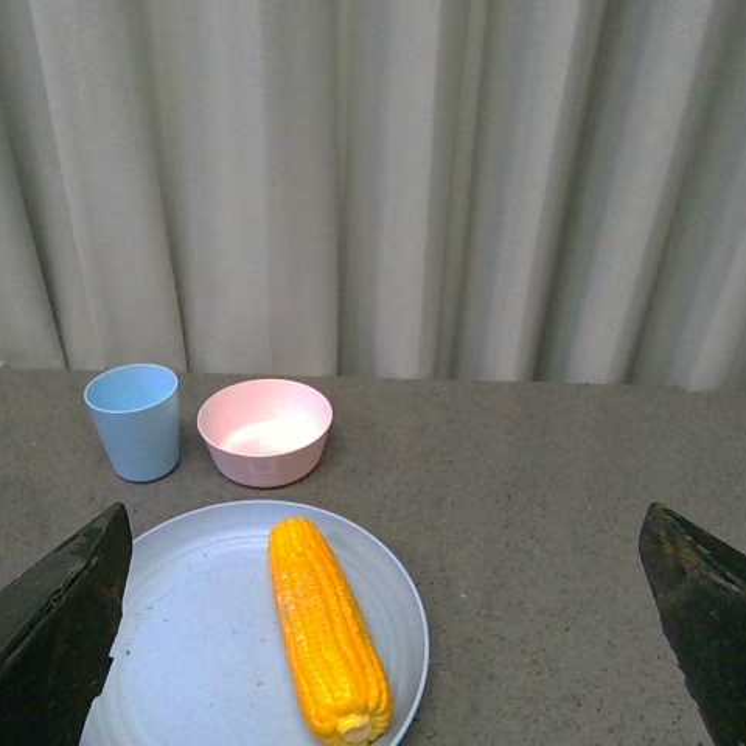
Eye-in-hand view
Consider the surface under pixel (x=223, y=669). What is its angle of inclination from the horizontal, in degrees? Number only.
1
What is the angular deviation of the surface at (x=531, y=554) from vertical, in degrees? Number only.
90
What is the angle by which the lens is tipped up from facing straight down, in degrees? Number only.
60
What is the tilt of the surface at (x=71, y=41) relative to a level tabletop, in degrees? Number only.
87
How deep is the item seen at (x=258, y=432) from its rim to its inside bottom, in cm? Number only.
4
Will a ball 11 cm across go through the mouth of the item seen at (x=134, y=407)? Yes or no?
No.
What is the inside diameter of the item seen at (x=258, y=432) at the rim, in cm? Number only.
11
